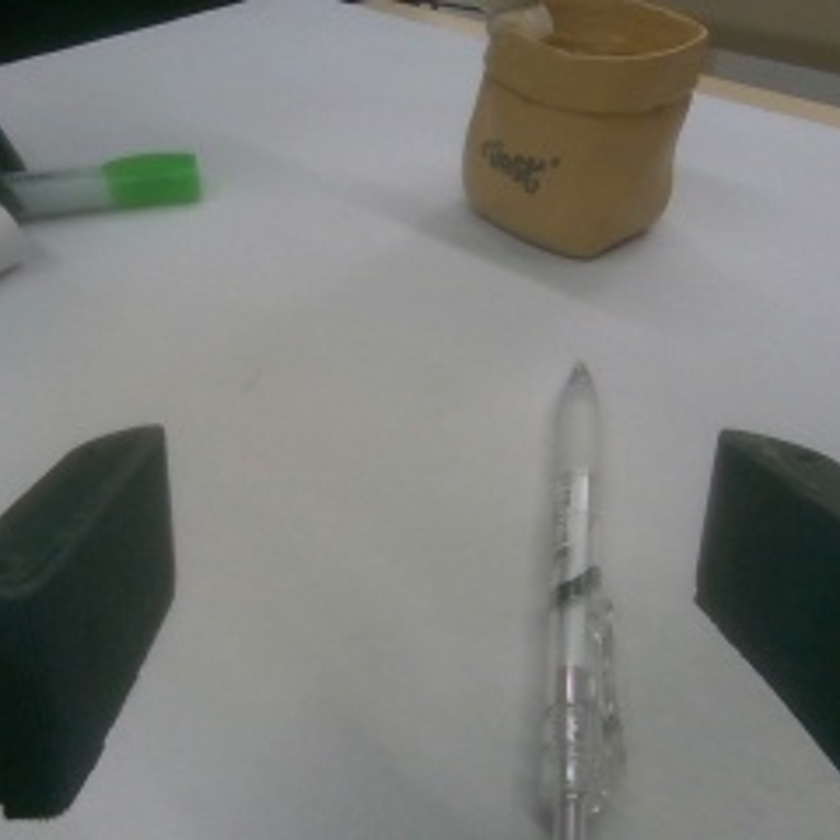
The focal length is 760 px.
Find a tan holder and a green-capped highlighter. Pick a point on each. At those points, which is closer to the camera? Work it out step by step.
Tan holder: at (579, 120), depth ≈ 26.9 cm
Green-capped highlighter: at (99, 180), depth ≈ 33.5 cm
Comparison: 26.9 < 33.5
Closer: tan holder
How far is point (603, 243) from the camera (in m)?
0.30
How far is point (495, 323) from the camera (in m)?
0.28
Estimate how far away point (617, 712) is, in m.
0.17
